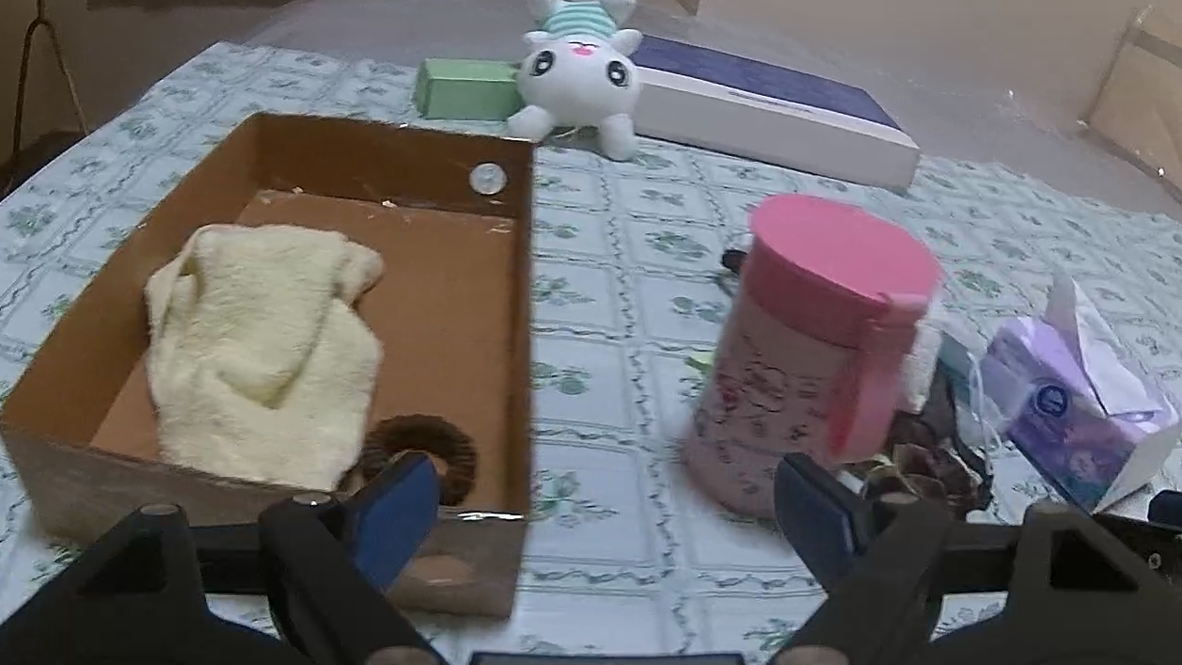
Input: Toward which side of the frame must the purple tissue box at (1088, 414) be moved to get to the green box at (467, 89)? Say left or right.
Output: left
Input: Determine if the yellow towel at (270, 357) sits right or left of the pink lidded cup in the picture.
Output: left
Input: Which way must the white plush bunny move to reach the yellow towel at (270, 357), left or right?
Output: left
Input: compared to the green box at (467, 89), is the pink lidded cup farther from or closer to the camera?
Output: closer
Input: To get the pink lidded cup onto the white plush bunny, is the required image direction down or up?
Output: up
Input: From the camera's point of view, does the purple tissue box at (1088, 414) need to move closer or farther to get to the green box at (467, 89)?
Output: farther
